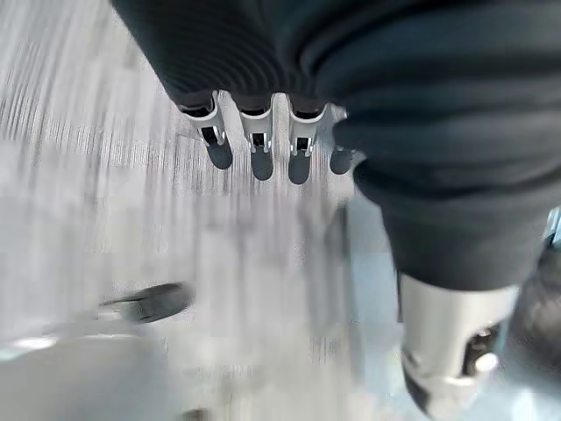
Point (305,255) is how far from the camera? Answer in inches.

Around 27 in.

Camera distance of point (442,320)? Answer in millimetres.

Around 68 mm.

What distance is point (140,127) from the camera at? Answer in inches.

Around 23 in.

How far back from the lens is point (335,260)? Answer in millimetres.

Around 728 mm.

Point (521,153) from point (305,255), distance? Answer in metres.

Around 0.65 m.

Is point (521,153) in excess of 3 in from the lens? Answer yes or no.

No.

